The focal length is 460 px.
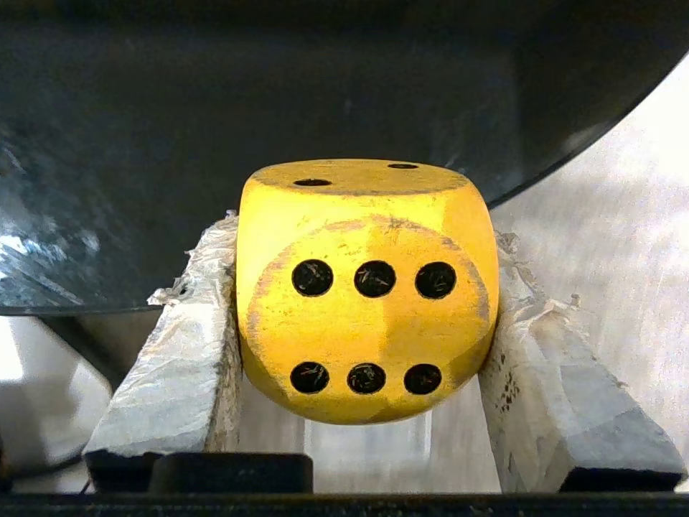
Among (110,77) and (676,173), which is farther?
(676,173)

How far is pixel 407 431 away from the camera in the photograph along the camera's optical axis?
2.221ft

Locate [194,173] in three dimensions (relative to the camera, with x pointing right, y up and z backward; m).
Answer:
(-0.073, 0.041, -0.218)

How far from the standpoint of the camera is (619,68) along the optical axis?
28.4cm

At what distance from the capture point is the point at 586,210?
78.1 centimetres

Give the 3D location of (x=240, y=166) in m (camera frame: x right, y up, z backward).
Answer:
(-0.051, 0.045, -0.224)

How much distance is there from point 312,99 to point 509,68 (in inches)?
4.62

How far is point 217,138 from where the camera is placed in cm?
22.3

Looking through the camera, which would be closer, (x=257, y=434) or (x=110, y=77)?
(x=110, y=77)

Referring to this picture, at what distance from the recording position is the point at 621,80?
0.933ft

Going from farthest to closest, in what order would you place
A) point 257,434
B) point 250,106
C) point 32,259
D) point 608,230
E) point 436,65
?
point 608,230 → point 257,434 → point 436,65 → point 250,106 → point 32,259

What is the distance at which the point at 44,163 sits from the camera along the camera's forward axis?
0.665ft

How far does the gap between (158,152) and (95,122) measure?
3.2cm

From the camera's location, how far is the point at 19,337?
1.815 feet

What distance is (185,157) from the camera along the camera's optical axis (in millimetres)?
218

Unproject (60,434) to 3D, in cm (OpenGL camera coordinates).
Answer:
(-36.9, -22.9, -57.2)

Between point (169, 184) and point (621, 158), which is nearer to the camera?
point (169, 184)

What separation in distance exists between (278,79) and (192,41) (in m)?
0.045

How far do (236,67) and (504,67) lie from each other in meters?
0.149

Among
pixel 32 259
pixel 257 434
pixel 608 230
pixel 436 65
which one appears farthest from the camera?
pixel 608 230

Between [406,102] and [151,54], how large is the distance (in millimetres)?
131

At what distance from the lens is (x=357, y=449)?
66.2cm

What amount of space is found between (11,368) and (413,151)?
0.573m
